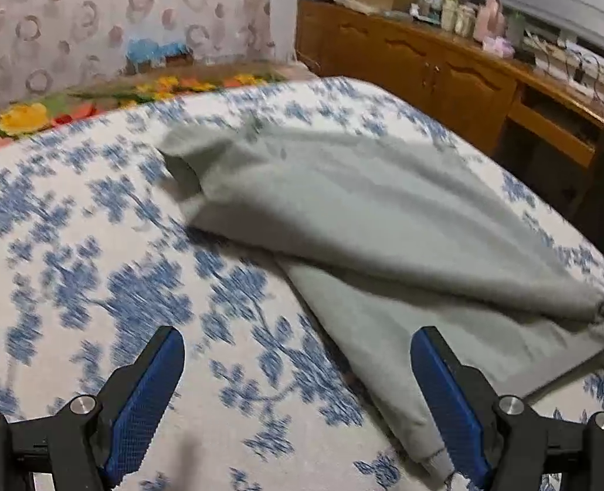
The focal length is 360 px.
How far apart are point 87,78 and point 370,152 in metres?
1.90

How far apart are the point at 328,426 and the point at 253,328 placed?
62 millimetres

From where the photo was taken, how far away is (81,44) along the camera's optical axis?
140.5 cm

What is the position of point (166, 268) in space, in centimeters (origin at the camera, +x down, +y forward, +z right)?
(1.3, 19.9, -7.8)

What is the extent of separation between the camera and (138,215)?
228 millimetres

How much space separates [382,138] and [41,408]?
338 millimetres

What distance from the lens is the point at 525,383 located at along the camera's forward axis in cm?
15.4

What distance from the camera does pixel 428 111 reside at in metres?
1.41

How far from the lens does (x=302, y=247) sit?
0.20 m

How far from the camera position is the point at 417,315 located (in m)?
0.19

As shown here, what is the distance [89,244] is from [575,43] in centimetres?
179.5

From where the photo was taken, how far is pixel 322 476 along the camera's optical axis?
0.13 meters

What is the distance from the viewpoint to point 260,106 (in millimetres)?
370

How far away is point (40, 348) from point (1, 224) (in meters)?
0.13

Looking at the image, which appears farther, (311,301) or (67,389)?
(311,301)

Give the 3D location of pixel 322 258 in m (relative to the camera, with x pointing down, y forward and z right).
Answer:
(0.007, 0.202, 0.011)

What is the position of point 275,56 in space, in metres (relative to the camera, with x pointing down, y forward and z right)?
(-1.174, 2.032, -0.158)

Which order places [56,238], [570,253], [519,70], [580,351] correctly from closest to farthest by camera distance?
[580,351], [56,238], [570,253], [519,70]

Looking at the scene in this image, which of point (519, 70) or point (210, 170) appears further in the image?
point (519, 70)

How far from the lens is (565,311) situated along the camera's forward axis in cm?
18.1

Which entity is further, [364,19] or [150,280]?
[364,19]

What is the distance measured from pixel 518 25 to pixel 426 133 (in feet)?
4.66

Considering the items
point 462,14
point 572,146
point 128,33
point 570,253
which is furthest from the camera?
point 128,33
